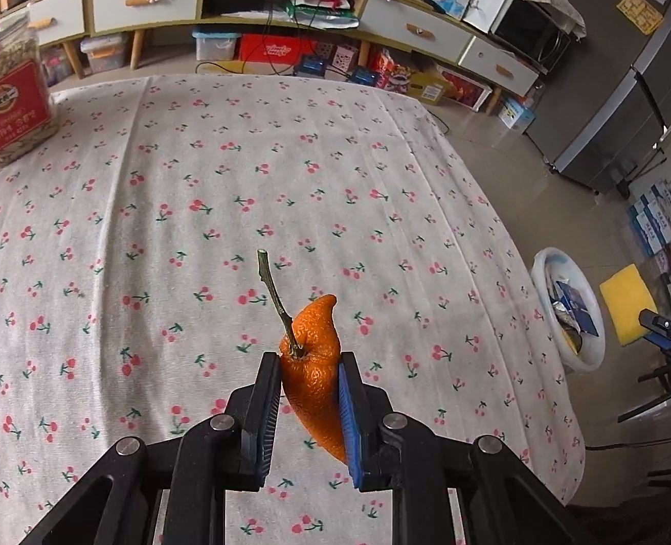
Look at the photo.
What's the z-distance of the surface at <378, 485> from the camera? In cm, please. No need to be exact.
6 cm
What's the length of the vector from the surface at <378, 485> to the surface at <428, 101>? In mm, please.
1399 mm
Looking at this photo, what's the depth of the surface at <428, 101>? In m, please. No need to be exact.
1.16 m
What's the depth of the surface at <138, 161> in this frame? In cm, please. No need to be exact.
22 cm
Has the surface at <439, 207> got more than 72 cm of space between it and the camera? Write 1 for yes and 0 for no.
0
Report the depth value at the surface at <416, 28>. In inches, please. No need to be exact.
35 in
